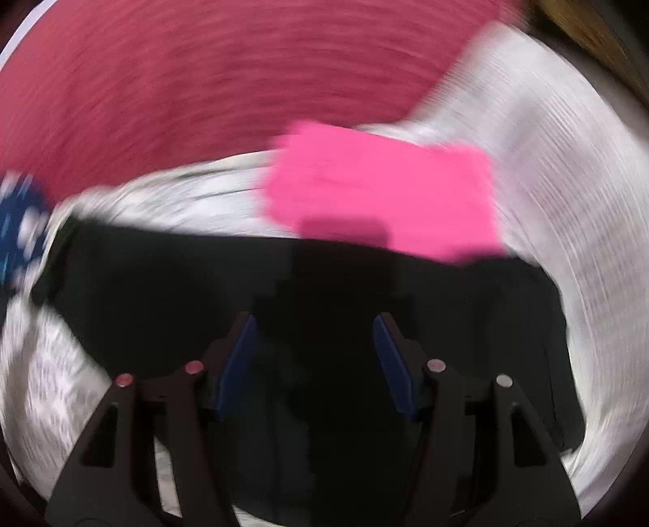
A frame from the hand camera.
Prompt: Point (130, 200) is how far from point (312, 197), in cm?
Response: Point (312, 197) and point (130, 200) are 32.1cm apart.

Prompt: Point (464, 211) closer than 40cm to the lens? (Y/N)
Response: Y

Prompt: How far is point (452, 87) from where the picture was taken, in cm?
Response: From the viewpoint of this photo, point (452, 87) is 26.5cm away.

